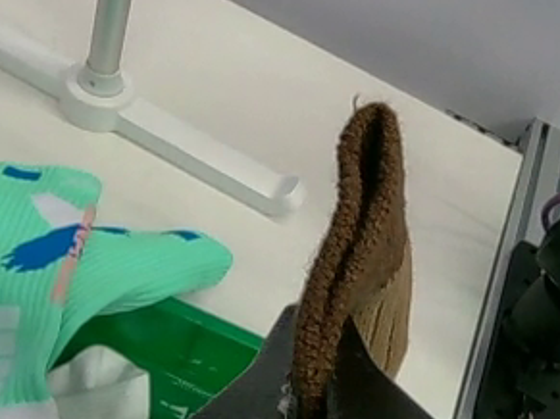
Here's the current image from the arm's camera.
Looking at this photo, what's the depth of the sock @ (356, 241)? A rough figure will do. 12 centimeters.
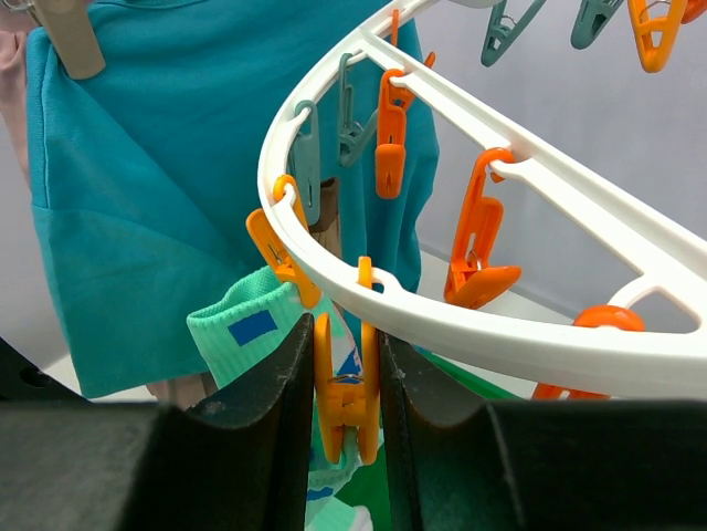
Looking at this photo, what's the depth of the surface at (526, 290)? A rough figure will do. 70 centimeters.
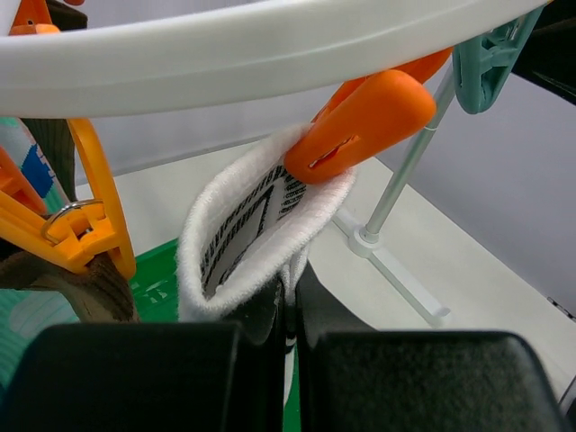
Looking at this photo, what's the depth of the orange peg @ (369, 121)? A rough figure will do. 8 centimeters.
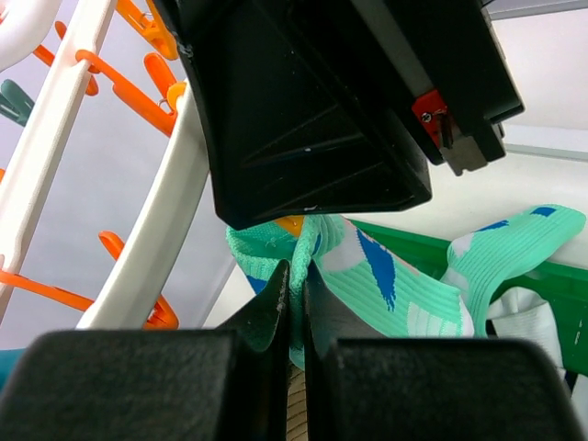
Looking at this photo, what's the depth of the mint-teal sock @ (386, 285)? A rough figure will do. 20 centimeters.
